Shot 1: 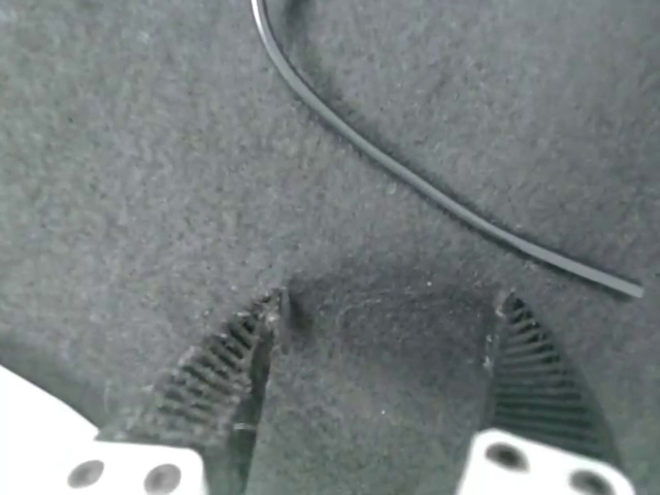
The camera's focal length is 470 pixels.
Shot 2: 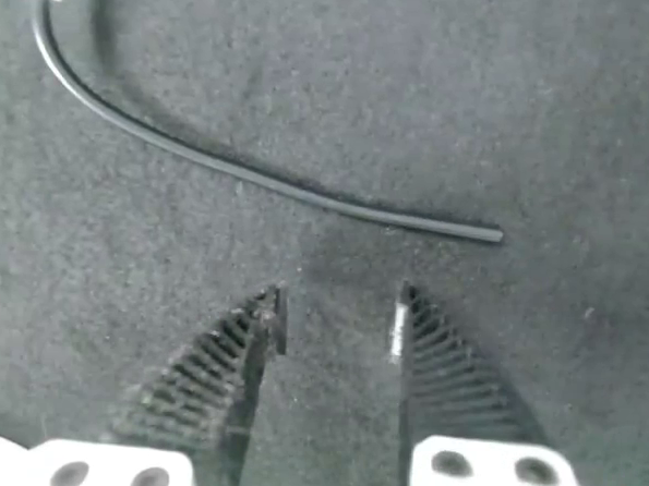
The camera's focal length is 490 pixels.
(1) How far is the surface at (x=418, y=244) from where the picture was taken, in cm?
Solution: 13.1 centimetres.
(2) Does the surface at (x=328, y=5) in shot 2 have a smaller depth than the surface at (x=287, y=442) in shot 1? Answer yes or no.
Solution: Yes.
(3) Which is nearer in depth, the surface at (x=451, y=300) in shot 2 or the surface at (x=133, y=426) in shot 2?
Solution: The surface at (x=133, y=426) in shot 2.
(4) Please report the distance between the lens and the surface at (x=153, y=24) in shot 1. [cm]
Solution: 11.0 centimetres.
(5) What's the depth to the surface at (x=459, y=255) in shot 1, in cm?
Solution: 12.2 centimetres.
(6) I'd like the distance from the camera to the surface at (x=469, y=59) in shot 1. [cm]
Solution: 11.1 centimetres.
